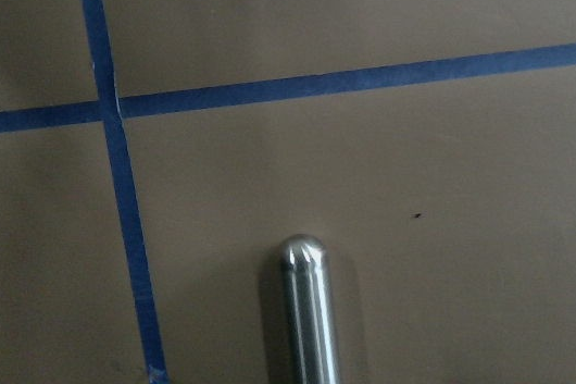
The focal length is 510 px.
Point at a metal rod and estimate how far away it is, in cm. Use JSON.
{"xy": [305, 308], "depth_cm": 22.9}
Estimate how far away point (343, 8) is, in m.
0.23
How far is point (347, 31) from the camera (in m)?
0.23
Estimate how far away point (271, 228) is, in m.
0.24
